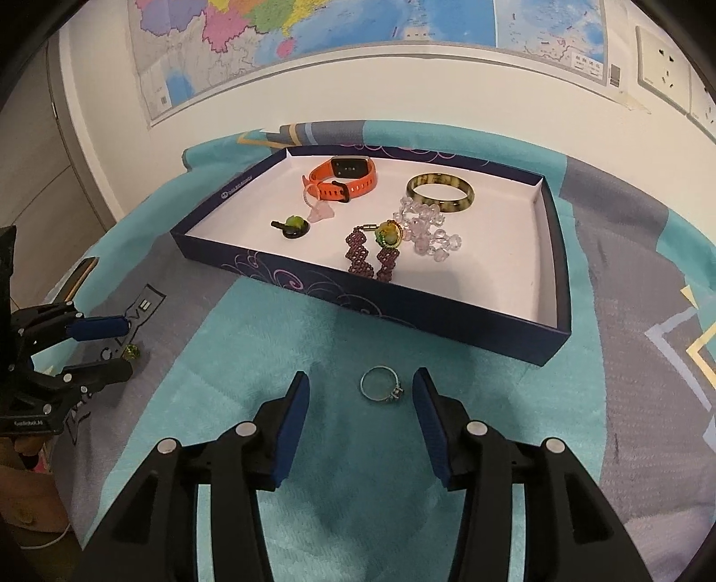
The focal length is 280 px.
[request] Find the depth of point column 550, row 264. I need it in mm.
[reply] 148 mm
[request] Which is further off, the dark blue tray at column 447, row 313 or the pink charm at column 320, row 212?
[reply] the pink charm
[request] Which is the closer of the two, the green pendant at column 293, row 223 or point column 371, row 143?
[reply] the green pendant at column 293, row 223
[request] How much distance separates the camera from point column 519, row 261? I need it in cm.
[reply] 16.8 cm
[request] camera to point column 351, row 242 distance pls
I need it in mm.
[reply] 194 mm
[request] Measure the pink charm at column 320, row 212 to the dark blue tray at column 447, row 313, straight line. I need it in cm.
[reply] 14.3 cm
